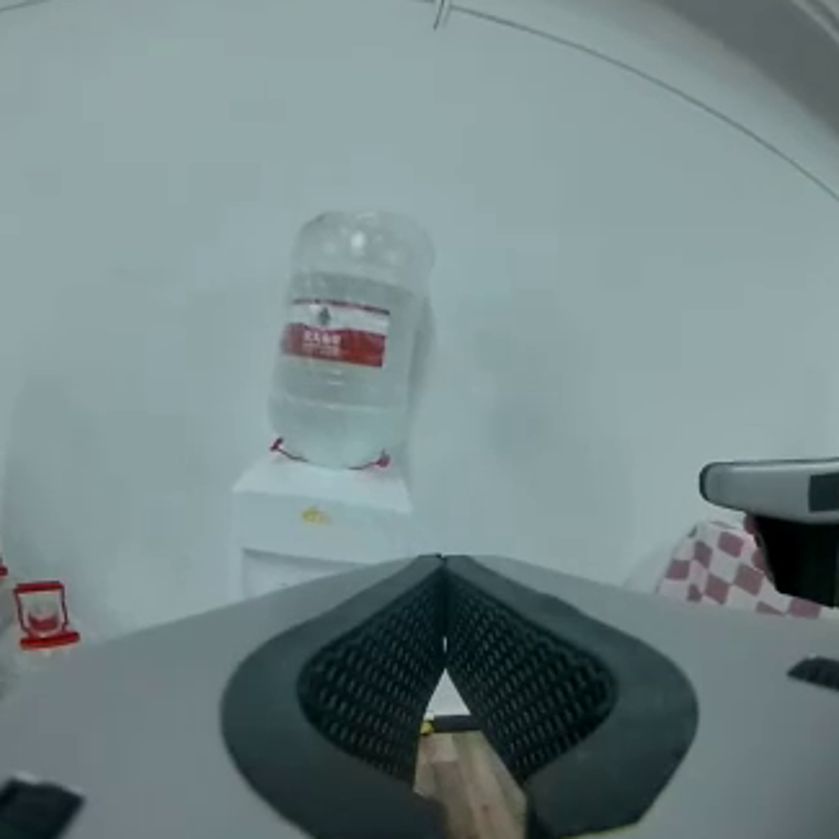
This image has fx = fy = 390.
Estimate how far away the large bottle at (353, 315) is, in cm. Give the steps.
True size ≈ 44.0 cm
Endpoints: (331, 467), (369, 214)
Size in pixels = √((369 − 331)² + (467 − 214)²) = 256 px
Distance from the camera = focal length × true size / size in pixels = 390 × 44.0 / 256 = 67.0 cm
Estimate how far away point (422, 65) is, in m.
0.879
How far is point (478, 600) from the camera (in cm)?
9.0
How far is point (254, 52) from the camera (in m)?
0.793
